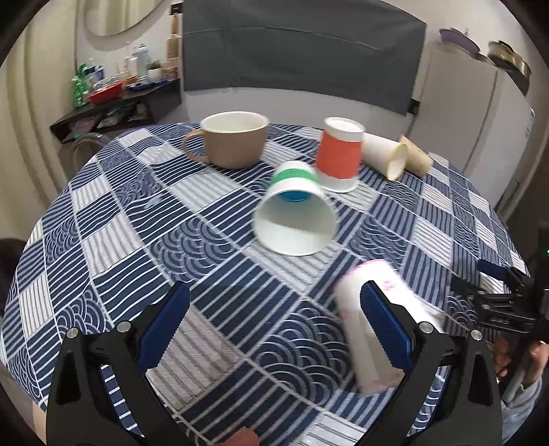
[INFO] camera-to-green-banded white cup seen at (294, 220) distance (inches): 9.4
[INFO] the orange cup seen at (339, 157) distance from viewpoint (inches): 10.1
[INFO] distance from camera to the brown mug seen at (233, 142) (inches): 10.2
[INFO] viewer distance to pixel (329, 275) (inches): 7.7
